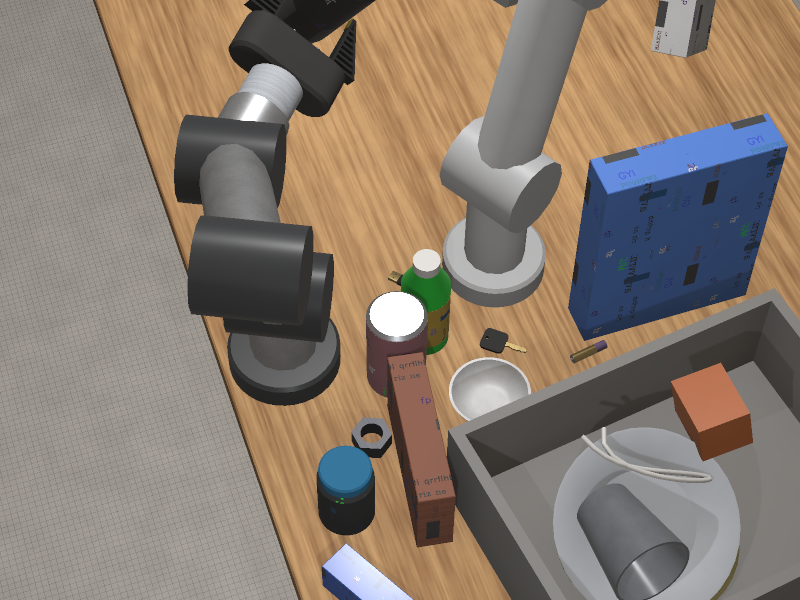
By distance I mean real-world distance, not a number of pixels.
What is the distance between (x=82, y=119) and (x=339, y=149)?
41.60 inches

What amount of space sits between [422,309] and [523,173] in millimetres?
181

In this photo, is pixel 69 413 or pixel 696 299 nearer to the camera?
pixel 696 299

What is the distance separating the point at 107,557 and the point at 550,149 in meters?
0.94

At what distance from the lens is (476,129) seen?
6.293 feet

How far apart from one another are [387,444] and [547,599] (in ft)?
0.97

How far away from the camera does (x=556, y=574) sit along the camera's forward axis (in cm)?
184.6

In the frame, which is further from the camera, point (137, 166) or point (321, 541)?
point (137, 166)

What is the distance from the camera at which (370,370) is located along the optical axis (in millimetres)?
1951

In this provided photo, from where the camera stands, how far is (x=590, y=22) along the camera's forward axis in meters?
2.31

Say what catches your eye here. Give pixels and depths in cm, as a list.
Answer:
- box [673, 225]: 188.9 cm

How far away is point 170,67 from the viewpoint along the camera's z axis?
7.416 ft

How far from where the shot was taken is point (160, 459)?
271.5 cm

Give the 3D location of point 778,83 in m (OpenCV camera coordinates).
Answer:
(0.482, -0.275, 2.252)

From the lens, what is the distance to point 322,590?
1836 millimetres

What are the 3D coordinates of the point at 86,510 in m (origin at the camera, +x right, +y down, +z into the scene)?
(-0.472, 0.317, 2.663)

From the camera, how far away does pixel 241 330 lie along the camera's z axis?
6.169ft

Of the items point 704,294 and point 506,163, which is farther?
point 704,294
